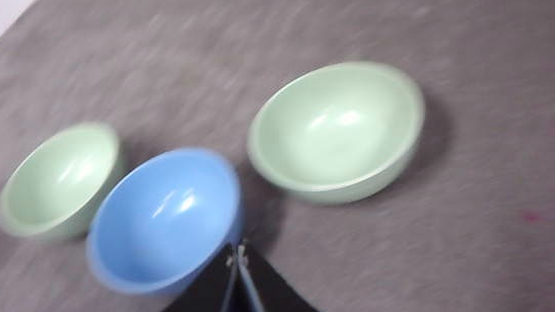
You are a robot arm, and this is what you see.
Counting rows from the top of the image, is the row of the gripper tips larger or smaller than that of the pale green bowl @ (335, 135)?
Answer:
The row number is larger for the gripper tips.
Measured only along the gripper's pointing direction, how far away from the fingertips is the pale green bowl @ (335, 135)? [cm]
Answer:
About 29.2 cm.
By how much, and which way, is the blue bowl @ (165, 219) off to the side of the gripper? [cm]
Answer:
6.8 cm left, approximately.
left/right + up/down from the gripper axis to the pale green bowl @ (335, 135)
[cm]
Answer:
It's 9.1 cm right and 5.4 cm down in the gripper's frame.
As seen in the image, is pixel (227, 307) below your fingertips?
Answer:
Yes.
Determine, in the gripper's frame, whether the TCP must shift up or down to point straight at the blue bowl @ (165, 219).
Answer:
For pointing at the blue bowl @ (165, 219), the required vertical shift in the gripper's frame is down.
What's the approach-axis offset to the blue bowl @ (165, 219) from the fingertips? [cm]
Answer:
About 27.3 cm, forward only.
